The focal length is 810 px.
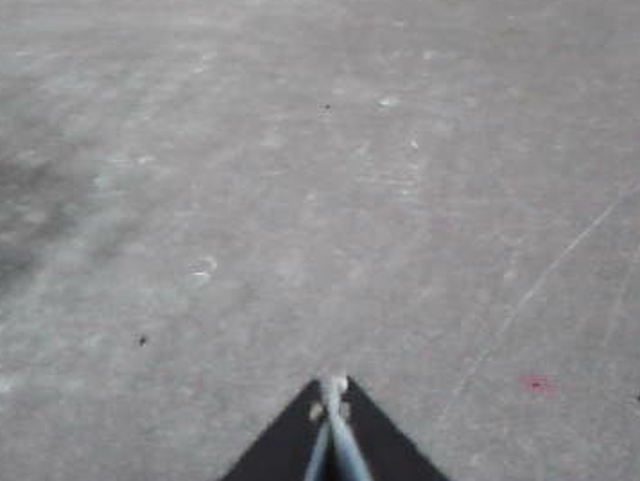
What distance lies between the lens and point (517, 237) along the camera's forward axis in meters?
0.375

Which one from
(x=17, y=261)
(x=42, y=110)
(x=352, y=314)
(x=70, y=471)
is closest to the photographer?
(x=70, y=471)

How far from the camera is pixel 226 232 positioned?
400 mm

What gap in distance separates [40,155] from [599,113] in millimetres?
333

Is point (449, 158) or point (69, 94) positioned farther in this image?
point (69, 94)

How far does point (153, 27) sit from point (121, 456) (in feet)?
1.522

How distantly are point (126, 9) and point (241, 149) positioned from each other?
310mm

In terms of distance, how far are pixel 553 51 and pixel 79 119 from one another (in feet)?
1.065

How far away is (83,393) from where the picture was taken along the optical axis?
1.022ft

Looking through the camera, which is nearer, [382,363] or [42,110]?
[382,363]

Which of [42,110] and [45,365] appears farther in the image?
[42,110]

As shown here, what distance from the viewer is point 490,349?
0.314 meters

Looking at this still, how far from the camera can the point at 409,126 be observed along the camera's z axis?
48.5 centimetres

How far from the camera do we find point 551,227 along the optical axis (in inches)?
14.97

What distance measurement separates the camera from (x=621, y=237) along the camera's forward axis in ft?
1.208

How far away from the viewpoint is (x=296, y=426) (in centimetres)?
10.9

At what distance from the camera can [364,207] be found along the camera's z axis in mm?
410

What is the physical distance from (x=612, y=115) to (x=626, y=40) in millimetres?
126

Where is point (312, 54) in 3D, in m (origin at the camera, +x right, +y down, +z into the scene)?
(-0.005, -0.137, 0.596)

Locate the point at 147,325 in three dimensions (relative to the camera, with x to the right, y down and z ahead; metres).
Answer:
(-0.073, 0.036, 0.343)

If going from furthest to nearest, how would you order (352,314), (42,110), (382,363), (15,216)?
(42,110), (15,216), (352,314), (382,363)

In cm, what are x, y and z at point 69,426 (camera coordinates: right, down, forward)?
(-9.2, 6.8, 29.7)

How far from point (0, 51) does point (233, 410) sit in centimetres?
46.3
